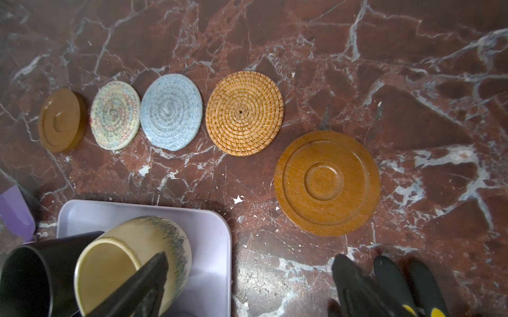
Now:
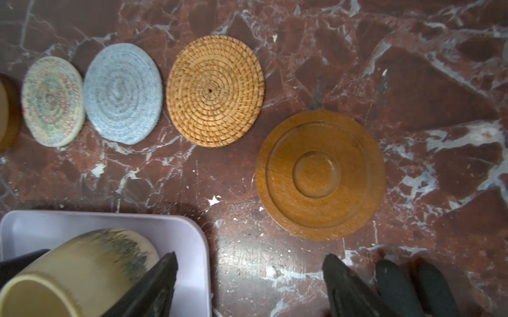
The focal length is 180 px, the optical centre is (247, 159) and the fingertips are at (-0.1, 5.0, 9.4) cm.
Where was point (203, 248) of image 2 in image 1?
[227, 239]
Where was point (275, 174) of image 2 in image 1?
[290, 179]
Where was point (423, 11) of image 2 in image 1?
[409, 60]
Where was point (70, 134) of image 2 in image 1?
[125, 141]
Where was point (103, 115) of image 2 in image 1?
[154, 127]
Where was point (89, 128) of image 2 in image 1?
[140, 136]
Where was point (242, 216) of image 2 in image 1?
[261, 214]
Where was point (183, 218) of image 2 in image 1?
[212, 212]
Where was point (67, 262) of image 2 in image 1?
[131, 233]
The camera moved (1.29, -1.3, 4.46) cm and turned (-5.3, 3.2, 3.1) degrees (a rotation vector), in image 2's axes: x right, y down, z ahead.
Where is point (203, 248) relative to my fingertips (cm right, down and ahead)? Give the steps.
Same point in image 1: (227, 239)
Lens distortion: small
Without the rotation = (227, 239) rotated by (5.3, -3.2, -3.1) degrees = (221, 221)
Parallax in y = 221 - 248 = -27 px
Pixels from centre = 221 - 159 = 62 px
Depth = (focal length * move down - pixels from centre * move ahead) / parallax = (180 * (-1.3) - 62 * 4.46) / (-27) = (-234 - 276.52) / (-27) = -510.52 / (-27) = 18.9 cm
Right of the camera ~ -4.6 cm
Down from the camera ~ 8.8 cm
Offset = (right, down, depth) - fingertips = (-4.6, 8.8, 18.9) - (-0.1, 5.0, 9.4) = (-4.5, 3.8, 9.5) cm
Between the fingers? no
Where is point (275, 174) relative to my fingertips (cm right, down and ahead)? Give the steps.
Same point in image 1: (290, 179)
Lens distortion: small
Without the rotation = (290, 179) rotated by (5.3, -3.2, -3.1) degrees = (280, 160)
Parallax in y = 160 - 174 = -14 px
Pixels from centre = 160 - 159 = 1 px
Depth = (focal length * move down - pixels from centre * move ahead) / parallax = (180 * (-1.3) - 1 * 4.46) / (-14) = (-234 - 4.46) / (-14) = -238.46 / (-14) = 17.0 cm
Right of the camera = (x - centre x) * depth / focal length = (275 - 247) * 17.0 / 180 = 2.6 cm
Down from the camera = (y - centre y) * depth / focal length = (174 - 159) * 17.0 / 180 = 1.4 cm
Offset = (right, down, depth) - fingertips = (2.6, 1.4, 17.0) - (-0.1, 5.0, 9.4) = (2.7, -3.6, 7.6) cm
Between the fingers? no
